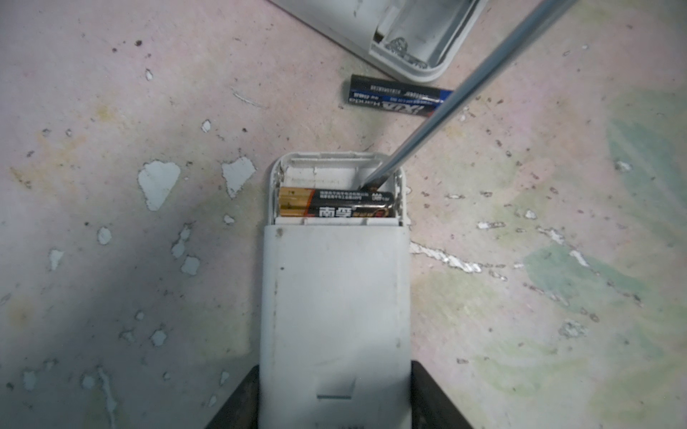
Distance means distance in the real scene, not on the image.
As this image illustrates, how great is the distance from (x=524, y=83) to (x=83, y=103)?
0.196m

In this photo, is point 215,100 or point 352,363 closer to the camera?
point 352,363

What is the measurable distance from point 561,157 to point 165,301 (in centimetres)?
17.7

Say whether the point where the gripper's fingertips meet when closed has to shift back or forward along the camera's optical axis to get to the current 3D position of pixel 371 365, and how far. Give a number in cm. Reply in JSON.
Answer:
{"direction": "back", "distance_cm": 1.7}

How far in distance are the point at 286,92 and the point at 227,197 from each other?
0.051 metres

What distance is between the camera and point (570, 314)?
9.7 centimetres

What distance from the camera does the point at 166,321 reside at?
102 mm

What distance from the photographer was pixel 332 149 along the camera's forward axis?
0.341 feet

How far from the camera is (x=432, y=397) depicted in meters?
0.073

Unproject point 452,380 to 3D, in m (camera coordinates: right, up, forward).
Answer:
(0.048, -0.055, 0.097)

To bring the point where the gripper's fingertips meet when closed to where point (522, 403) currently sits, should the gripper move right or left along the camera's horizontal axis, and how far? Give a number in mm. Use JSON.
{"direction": "right", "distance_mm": 76}

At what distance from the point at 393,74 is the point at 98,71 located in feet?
0.437

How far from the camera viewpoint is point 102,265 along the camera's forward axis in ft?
0.343

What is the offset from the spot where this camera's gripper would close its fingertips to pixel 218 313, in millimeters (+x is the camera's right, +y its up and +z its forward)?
(-48, 20, 7)

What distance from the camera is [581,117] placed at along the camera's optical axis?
102 millimetres

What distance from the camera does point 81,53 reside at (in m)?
0.111

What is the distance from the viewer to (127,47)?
0.363ft

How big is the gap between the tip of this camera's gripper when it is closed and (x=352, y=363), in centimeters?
2.2

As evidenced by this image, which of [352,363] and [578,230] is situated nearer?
[352,363]

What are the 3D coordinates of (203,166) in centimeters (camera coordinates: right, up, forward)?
(-5.8, 2.8, 10.6)

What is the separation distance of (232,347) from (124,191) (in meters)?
0.080

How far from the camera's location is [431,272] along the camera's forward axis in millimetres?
100

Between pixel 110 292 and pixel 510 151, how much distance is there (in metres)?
0.180

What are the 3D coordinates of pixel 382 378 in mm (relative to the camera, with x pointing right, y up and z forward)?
(15, -42, 76)
